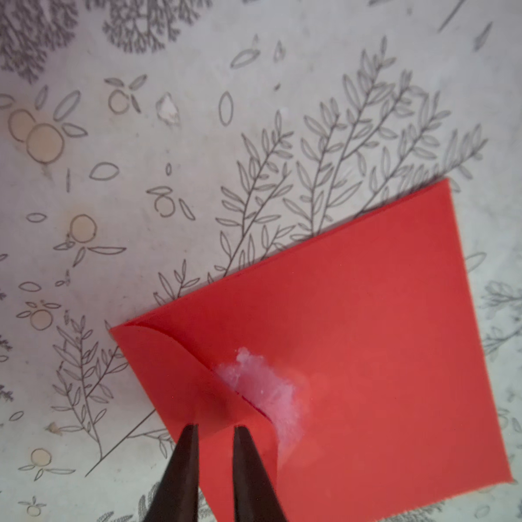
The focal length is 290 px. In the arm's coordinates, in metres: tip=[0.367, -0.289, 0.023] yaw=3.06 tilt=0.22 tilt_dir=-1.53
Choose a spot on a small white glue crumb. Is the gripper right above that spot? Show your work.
Small white glue crumb: pixel (249, 376)
Where the gripper would land: (223, 427)
Gap right in the picture ≈ 0.008 m
Gap up in the picture ≈ 0.019 m
Picture right, in the arm's axes = (cos(yaw), sin(yaw)) = (cos(3.06), sin(3.06)) = (-0.997, 0.082)
Picture up, in the arm's axes = (-sin(yaw), cos(yaw)) = (-0.082, -0.997)
Move = gap right * picture right + gap up * picture up = 0.008 * (-0.997, 0.082) + 0.019 * (-0.082, -0.997) = (-0.010, -0.018) m
Goal = tip + move = (0.367, -0.289) + (-0.010, -0.018) = (0.357, -0.307) m
Distance to move = sqrt((-0.010)^2 + (-0.018)^2) = 0.021 m
Lined up (within 0.02 m)? 0.021 >= 0.02, so no
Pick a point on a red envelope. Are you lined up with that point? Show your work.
Red envelope: pixel (350, 316)
Where the gripper would land: (223, 427)
Gap right in the picture ≈ 0.039 m
Gap up in the picture ≈ 0.038 m
Picture right, in the arm's axes = (cos(yaw), sin(yaw)) = (cos(3.06), sin(3.06)) = (-0.997, 0.082)
Picture up, in the arm's axes = (-sin(yaw), cos(yaw)) = (-0.082, -0.997)
Move = gap right * picture right + gap up * picture up = 0.039 * (-0.997, 0.082) + 0.038 * (-0.082, -0.997) = (-0.042, -0.035) m
Goal = tip + move = (0.367, -0.289) + (-0.042, -0.035) = (0.325, -0.324) m
Distance to move = sqrt((-0.042)^2 + (-0.035)^2) = 0.055 m
Lined up (within 0.02 m)? 0.055 >= 0.02, so no
